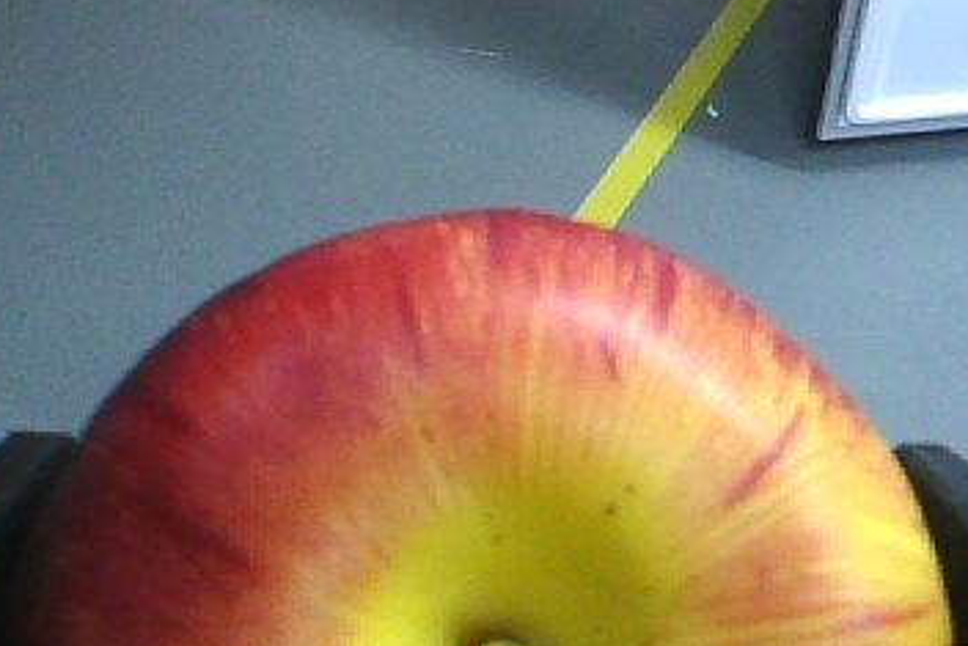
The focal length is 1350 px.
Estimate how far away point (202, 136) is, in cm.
188.7
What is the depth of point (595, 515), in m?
0.10
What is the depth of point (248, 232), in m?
1.75
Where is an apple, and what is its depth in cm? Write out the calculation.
Position in the image: (479, 570)
Edge pixels: (26, 555), (933, 555)
Size in pixels = 933 - 26 = 907 px
Physical size: about 6.6 cm
Distance from the camera = focal length * physical size / size in pixels = 1350 * 6.6 / 907 = 9.8 cm
